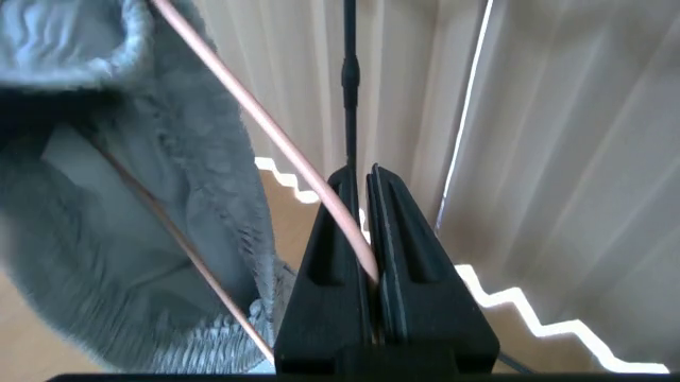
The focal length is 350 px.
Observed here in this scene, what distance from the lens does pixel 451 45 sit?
675 mm

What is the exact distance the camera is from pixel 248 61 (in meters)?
1.026

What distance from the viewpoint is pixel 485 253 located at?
102.3 centimetres

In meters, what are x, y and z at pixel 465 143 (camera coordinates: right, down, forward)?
(0.297, -0.116, 0.808)

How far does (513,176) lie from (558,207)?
0.378 feet

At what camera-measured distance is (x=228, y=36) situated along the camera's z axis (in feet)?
3.263

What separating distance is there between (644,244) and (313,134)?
862 millimetres

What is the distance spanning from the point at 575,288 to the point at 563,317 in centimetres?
15.7

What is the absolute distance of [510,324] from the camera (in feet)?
3.382

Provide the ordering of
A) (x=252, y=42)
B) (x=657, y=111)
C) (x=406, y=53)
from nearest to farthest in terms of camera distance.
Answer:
(x=657, y=111) → (x=406, y=53) → (x=252, y=42)

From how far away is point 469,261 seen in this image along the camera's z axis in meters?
1.092

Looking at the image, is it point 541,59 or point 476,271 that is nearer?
point 541,59

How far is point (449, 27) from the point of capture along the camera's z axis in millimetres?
652

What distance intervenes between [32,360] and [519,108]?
5.106ft

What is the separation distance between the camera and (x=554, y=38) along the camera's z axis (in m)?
0.577

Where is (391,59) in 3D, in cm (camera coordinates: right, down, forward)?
(11.8, -29.9, 77.3)

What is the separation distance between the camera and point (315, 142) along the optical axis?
1.121 meters

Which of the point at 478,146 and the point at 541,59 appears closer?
the point at 541,59

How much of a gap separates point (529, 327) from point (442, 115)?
703mm

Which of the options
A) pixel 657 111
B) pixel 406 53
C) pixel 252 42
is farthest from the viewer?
pixel 252 42

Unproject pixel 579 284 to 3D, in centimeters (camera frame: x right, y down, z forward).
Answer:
(62.9, 23.8, 89.7)

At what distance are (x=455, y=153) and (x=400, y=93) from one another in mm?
199
